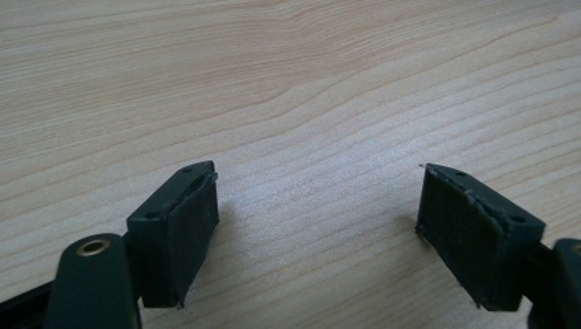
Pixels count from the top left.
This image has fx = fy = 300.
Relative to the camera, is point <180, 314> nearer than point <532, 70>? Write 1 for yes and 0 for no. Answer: 1
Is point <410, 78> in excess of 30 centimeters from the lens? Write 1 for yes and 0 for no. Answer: 0
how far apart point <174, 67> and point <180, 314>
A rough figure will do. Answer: 11 centimeters
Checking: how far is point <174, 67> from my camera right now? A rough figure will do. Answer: 14 centimeters
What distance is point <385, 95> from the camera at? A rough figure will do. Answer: 14 centimeters
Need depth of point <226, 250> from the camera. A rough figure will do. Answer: 11 centimeters
